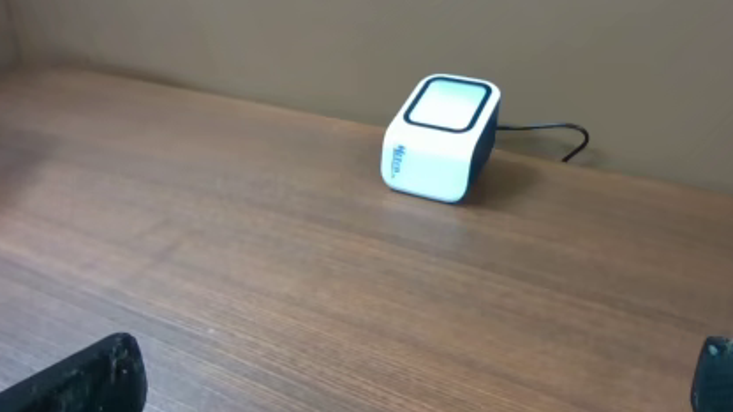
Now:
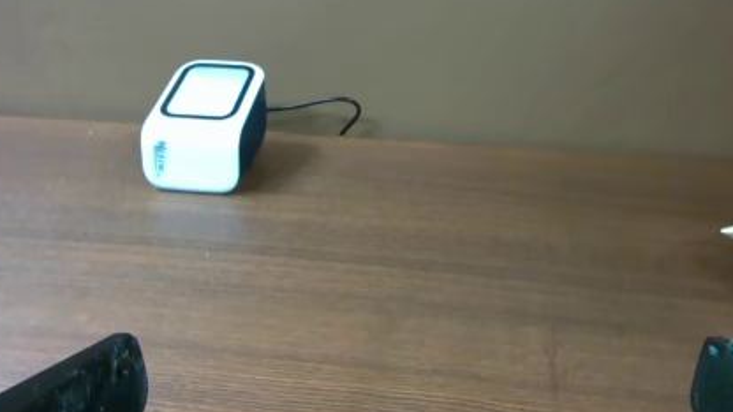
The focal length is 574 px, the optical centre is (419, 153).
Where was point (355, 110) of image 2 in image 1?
[582, 138]
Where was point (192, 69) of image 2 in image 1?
[434, 82]
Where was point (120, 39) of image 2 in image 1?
[372, 48]
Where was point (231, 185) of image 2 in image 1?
[458, 197]
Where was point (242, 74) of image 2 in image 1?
[479, 92]
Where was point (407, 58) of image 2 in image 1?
[646, 92]
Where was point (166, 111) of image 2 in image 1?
[408, 119]
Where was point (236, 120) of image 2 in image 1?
[471, 135]
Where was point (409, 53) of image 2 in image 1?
[649, 87]
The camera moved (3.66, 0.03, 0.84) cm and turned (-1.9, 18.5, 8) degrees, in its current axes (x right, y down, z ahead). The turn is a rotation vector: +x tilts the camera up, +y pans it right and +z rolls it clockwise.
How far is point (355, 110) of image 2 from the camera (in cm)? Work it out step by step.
Same point in image 1: (582, 138)
Lens distortion: small
With the camera's turn undone = (582, 138) rotated by (1.9, -18.5, -8) degrees = (388, 111)
Disparity in x = 388 - 355 = 33 px
Pixels from centre = 388 - 419 = -31 px
Depth = (focal length × move right - pixels from centre × move ahead) / disparity = (574 × 3.66 - (-31) × 0.84) / 33 = (2100.84 - (-26.04)) / 33 = 2126.88 / 33 = 64.5 cm
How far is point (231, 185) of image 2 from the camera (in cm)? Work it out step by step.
Same point in image 1: (458, 197)
Lens distortion: small
With the camera's turn undone = (458, 197) rotated by (1.9, -18.5, -8) degrees = (275, 186)
Disparity in x = 275 - 231 = 44 px
Pixels from centre = 275 - 419 = -144 px
Depth = (focal length × move right - pixels from centre × move ahead) / disparity = (574 × 3.66 - (-144) × 0.84) / 44 = (2100.84 - (-120.96)) / 44 = 2221.8 / 44 = 50.5 cm
